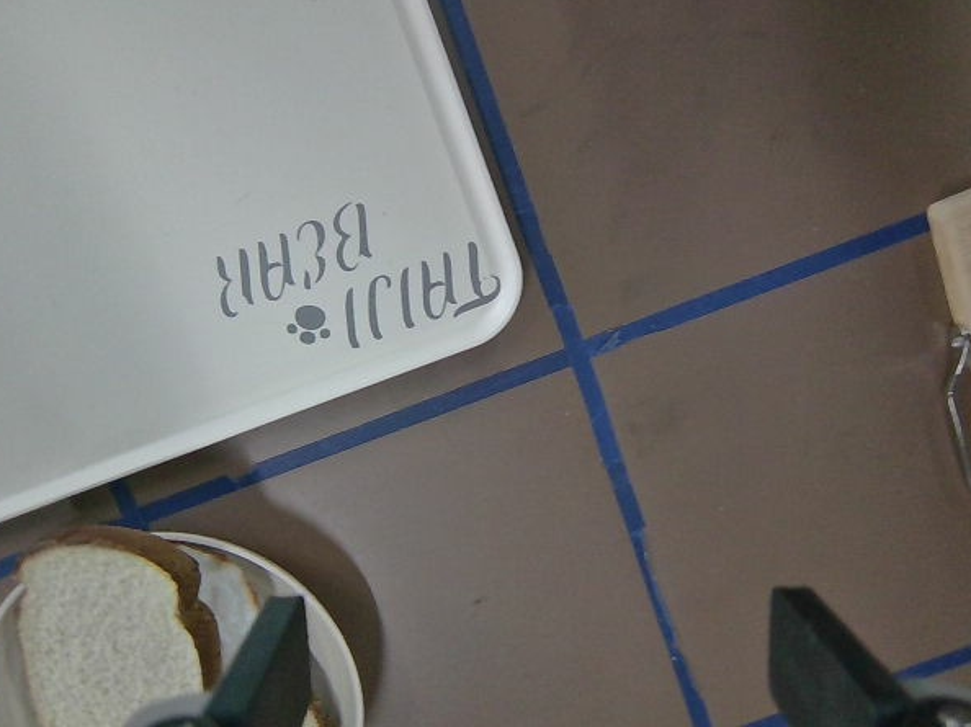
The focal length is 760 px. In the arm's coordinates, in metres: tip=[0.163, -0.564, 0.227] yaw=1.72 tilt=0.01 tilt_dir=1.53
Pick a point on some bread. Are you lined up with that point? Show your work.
Bread: pixel (120, 636)
Spot straight below the gripper: (496, 397)
Error right in the picture ≈ -0.181 m
Error up in the picture ≈ -0.101 m
Picture right, in the arm's axes = (cos(yaw), sin(yaw)) = (cos(1.72), sin(1.72)) = (-0.149, 0.989)
Picture up, in the arm's axes = (-sin(yaw), cos(yaw)) = (-0.989, -0.149)
Move = error right × picture right + error up × picture up = -0.181 × (-0.149, 0.989) + (-0.101) × (-0.989, -0.149) = (0.127, -0.164) m
Goal = tip + move = (0.163, -0.564) + (0.127, -0.164) = (0.290, -0.728) m
Length of the move = √(0.127² + (-0.164)²) = 0.207 m
Lined up (within 0.02 m)? 0.207 ≥ 0.02, so no
